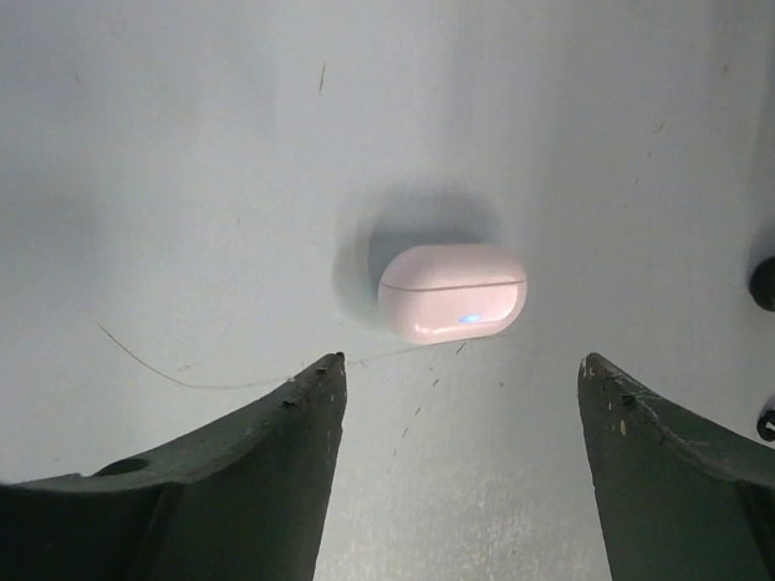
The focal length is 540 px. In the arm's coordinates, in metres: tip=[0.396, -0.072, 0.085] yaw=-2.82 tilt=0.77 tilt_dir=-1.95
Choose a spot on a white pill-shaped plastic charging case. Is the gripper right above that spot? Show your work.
White pill-shaped plastic charging case: at (450, 295)
Going straight down, the gripper lands at: (359, 296)
Gap right in the picture ≈ 0.028 m
Gap up in the picture ≈ 0.002 m
Picture right, in the arm's axes = (cos(yaw), sin(yaw)) = (cos(-2.82), sin(-2.82)) = (-0.949, -0.316)
Picture up, in the arm's axes = (-sin(yaw), cos(yaw)) = (0.316, -0.949)
Move = gap right × picture right + gap up × picture up = 0.028 × (-0.949, -0.316) + 0.002 × (0.316, -0.949) = (-0.026, -0.011) m
New position = tip + move = (0.396, -0.072) + (-0.026, -0.011) = (0.370, -0.083) m
Distance to move = √((-0.026)² + (-0.011)²) = 0.028 m
Lined up (within 0.02 m)? 0.028 ≥ 0.02, so no
